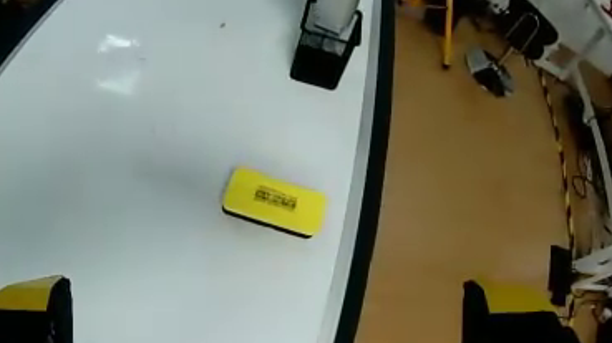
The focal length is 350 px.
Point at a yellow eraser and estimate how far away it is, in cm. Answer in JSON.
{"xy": [261, 199], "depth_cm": 37.6}
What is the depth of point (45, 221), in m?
0.35
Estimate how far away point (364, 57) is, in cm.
55.1
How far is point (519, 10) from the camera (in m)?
1.29
